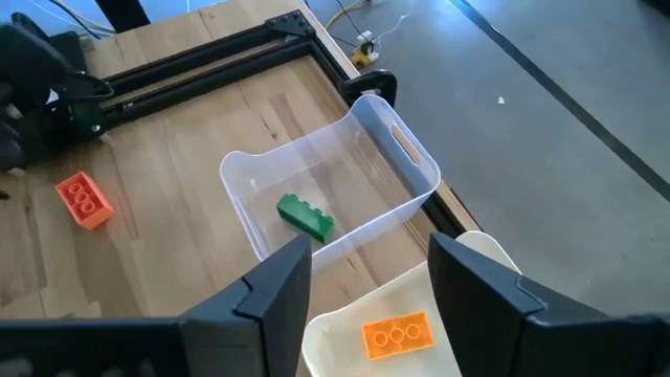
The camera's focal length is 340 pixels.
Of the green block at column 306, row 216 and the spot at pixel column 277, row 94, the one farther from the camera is the spot at pixel column 277, row 94.
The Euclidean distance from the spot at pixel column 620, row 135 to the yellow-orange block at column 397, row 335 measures 67.5 in.
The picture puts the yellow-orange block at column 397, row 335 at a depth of 12.8 in.
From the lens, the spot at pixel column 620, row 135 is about 59.1 in away.
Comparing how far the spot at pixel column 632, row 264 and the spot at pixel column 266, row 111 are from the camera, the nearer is the spot at pixel column 266, row 111.
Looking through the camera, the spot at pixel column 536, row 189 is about 54.2 in away.
